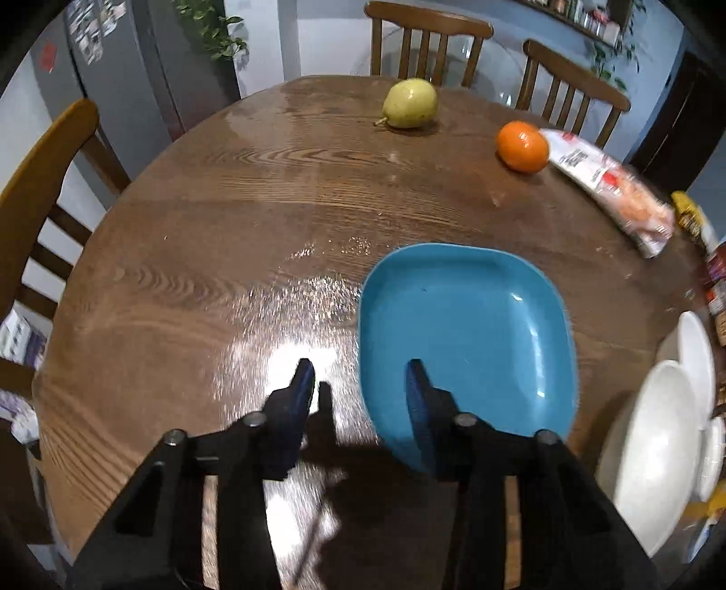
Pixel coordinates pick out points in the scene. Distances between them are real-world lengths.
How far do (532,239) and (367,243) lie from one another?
0.463 ft

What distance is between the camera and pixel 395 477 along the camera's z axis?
123 millimetres

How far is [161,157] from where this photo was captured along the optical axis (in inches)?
9.75

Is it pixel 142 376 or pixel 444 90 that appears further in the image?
pixel 444 90

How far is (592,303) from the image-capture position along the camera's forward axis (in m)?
0.18

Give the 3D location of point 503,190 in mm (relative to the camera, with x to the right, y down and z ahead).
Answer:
(133, -101, 228)

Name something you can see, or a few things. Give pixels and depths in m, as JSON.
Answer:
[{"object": "tabletop", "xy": [227, 218], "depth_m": 0.197}, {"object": "blue plate", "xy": [467, 336], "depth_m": 0.157}]

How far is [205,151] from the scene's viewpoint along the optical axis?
24.5 cm

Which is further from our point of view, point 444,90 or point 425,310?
point 444,90

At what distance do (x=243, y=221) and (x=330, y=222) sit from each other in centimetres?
6.9

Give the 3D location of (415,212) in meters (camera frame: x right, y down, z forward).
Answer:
(0.039, -0.065, 0.205)

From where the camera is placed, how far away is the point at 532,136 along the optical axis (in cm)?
20.7

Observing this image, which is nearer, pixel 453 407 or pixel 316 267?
pixel 453 407

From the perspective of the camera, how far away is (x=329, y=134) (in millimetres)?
254

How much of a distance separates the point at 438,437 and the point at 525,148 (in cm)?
26.8

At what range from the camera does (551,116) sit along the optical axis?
0.65m

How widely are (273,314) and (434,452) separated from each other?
0.12 meters

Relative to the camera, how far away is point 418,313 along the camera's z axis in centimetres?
16.2
